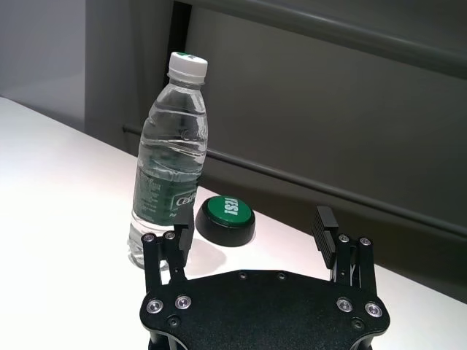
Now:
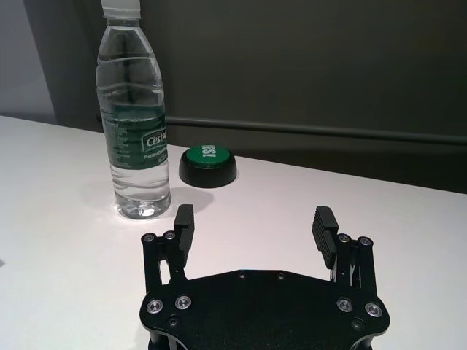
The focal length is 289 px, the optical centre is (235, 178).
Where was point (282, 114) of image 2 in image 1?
[305, 164]
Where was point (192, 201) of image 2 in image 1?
[203, 259]
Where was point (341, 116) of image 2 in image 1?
[363, 181]
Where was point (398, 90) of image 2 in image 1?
[425, 169]
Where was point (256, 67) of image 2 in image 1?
[290, 114]
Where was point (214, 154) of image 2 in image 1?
[235, 212]
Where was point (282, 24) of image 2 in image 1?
[324, 80]
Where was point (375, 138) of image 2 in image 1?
[394, 214]
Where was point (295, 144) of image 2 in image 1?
[310, 196]
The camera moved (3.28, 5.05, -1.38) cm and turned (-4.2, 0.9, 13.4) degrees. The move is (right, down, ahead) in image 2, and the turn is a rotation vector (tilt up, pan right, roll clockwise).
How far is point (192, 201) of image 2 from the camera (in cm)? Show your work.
Match in image 1: (203, 259)
Lens distortion: small
Without the rotation = (203, 259) rotated by (4.2, -0.9, -13.4) degrees = (216, 242)
Parallax in y = 242 - 201 = 41 px
Pixels from centre = 242 - 178 = 64 px
Depth = (focal length * move down - pixels from centre * move ahead) / parallax = (289 * 5.05 - 64 * (-1.38)) / 41 = (1459.45 - (-88.32)) / 41 = 1547.77 / 41 = 37.8 cm
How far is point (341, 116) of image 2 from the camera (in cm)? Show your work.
Match in image 1: (363, 181)
Lens distortion: small
Without the rotation = (363, 181) rotated by (4.2, -0.9, -13.4) degrees = (353, 131)
Parallax in y = 131 - 116 = 15 px
Pixels from centre = 131 - 178 = -47 px
Depth = (focal length * move down - pixels from centre * move ahead) / parallax = (289 * 5.05 - (-47) * (-1.38)) / 15 = (1459.45 - 64.86) / 15 = 1394.59 / 15 = 93.0 cm
